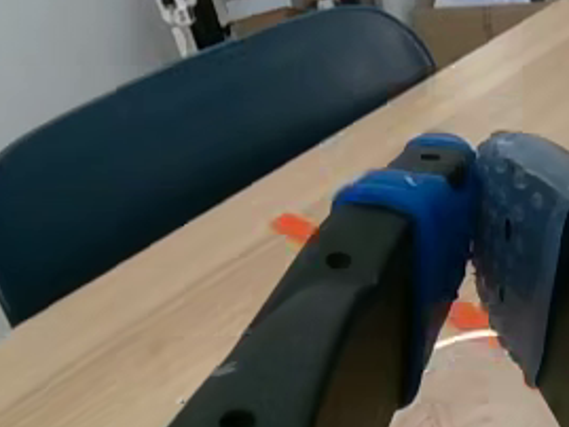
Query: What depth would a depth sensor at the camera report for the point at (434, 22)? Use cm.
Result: 236cm
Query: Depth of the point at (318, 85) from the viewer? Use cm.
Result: 78cm
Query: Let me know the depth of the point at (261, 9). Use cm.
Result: 248cm
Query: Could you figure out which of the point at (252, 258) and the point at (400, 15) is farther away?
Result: The point at (400, 15)
